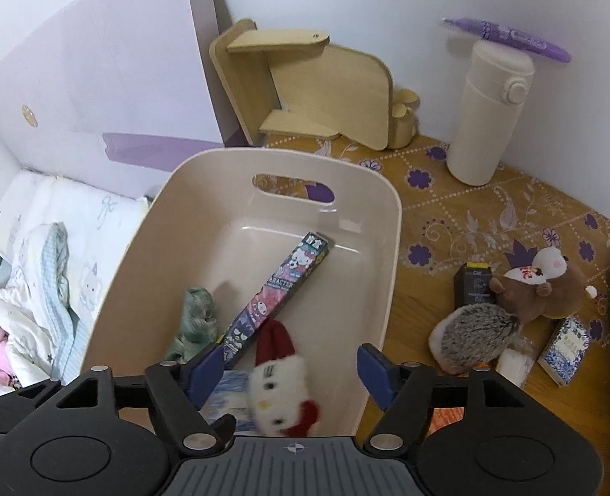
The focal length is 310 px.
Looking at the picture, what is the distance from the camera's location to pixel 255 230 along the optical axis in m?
0.35

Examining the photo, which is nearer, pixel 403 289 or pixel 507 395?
pixel 507 395

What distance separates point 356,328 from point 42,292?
0.92 meters

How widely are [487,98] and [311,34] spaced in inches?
7.50

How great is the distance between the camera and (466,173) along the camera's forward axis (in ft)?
1.09

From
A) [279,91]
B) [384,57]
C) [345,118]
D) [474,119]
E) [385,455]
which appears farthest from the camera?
[279,91]

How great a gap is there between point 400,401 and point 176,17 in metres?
0.42

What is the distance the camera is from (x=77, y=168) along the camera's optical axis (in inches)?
29.64

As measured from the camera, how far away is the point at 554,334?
0.24m

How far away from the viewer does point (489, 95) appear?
23.1 centimetres

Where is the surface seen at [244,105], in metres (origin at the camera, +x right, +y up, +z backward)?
(-0.077, 0.188, -0.380)

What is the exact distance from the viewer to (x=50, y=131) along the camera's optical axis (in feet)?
2.05

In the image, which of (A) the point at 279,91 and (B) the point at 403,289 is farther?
(A) the point at 279,91

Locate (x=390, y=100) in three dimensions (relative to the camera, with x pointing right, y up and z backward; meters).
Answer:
(0.088, 0.153, -0.292)

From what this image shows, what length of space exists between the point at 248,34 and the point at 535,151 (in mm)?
379

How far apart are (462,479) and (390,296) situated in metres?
0.14

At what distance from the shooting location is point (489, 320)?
0.23m

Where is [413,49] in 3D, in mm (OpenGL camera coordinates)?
(121, 224, -288)

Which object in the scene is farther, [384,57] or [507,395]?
[384,57]

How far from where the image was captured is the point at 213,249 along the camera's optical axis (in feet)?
1.10

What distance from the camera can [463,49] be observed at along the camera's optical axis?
25.5 cm

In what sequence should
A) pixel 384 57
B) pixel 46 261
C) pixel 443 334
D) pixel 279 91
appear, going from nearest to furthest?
pixel 443 334, pixel 384 57, pixel 279 91, pixel 46 261

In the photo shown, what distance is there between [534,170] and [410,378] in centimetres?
40.0
